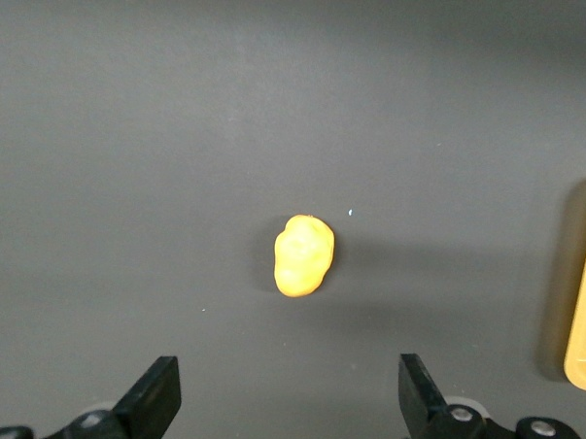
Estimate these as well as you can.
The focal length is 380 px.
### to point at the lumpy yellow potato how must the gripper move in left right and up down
Move 1mm to the right and 33mm up to align with the lumpy yellow potato.

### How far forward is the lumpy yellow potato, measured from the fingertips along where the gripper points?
Approx. 240mm.

